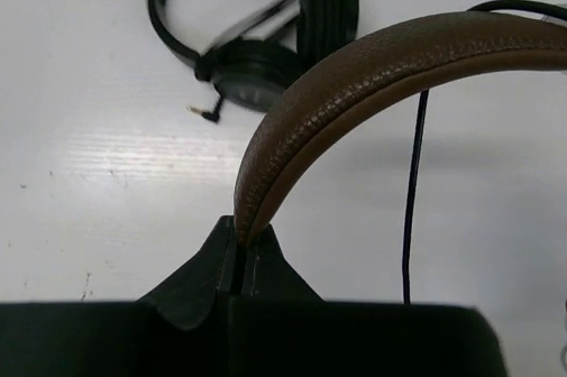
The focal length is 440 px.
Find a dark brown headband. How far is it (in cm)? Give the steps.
Location: (413, 56)
Endpoints: (238, 175), (540, 21)
Size in the image = √((540 − 238)² + (175 − 21)²) = 339 px
Real size ≈ 8.5 cm
Distance from the camera = focal length × real size / size in the image = 440 × 8.5 / 339 = 11.0 cm
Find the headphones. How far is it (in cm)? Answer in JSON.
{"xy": [250, 71], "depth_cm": 29.9}
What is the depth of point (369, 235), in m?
0.356
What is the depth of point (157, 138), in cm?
36.1
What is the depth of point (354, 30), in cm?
29.7
